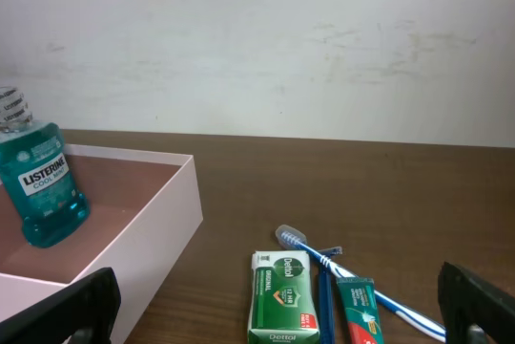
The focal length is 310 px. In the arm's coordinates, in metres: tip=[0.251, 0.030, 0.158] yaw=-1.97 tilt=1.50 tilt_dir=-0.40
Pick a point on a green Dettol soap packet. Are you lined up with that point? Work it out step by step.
Green Dettol soap packet: at (283, 323)
Spot straight below the gripper: below the image
Gap right in the image ≈ 0.010 m
Gap up in the image ≈ 0.085 m
Image right, in the arm's axes = (cos(yaw), sin(yaw)) = (cos(-1.97), sin(-1.97)) = (-0.389, -0.921)
Image up, in the arm's axes = (-sin(yaw), cos(yaw)) = (0.921, -0.389)
Move = gap right * image right + gap up * image up = 0.010 * (-0.389, -0.921) + 0.085 * (0.921, -0.389) = (0.074, -0.042) m
New position = tip + move = (0.251, 0.030) + (0.074, -0.042) = (0.325, -0.012) m
Distance to move = sqrt(0.074^2 + (-0.042)^2) = 0.085 m
Lined up (within 0.02 m)? 0.085 >= 0.02, so no
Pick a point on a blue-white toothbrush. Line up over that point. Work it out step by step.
Blue-white toothbrush: at (292, 239)
Spot straight below the gripper: below the image
Gap right in the image ≈ 0.022 m
Gap up in the image ≈ 0.189 m
Image right, in the arm's axes = (cos(yaw), sin(yaw)) = (cos(-1.97), sin(-1.97)) = (-0.389, -0.921)
Image up, in the arm's axes = (-sin(yaw), cos(yaw)) = (0.921, -0.389)
Move = gap right * image right + gap up * image up = 0.022 * (-0.389, -0.921) + 0.189 * (0.921, -0.389) = (0.166, -0.094) m
New position = tip + move = (0.251, 0.030) + (0.166, -0.094) = (0.417, -0.064) m
Distance to move = sqrt(0.166^2 + (-0.094)^2) = 0.191 m
Lined up before moving (within 0.02 m)? 0.191 >= 0.02, so no
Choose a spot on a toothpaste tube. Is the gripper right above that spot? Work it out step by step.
Toothpaste tube: at (356, 287)
Spot straight below the gripper: below the image
Gap right in the image ≈ 0.077 m
Gap up in the image ≈ 0.129 m
Image right, in the arm's axes = (cos(yaw), sin(yaw)) = (cos(-1.97), sin(-1.97)) = (-0.389, -0.921)
Image up, in the arm's axes = (-sin(yaw), cos(yaw)) = (0.921, -0.389)
Move = gap right * image right + gap up * image up = 0.077 * (-0.389, -0.921) + 0.129 * (0.921, -0.389) = (0.089, -0.121) m
New position = tip + move = (0.251, 0.030) + (0.089, -0.121) = (0.340, -0.091) m
Distance to move = sqrt(0.089^2 + (-0.121)^2) = 0.150 m
Lined up (within 0.02 m)? 0.150 >= 0.02, so no
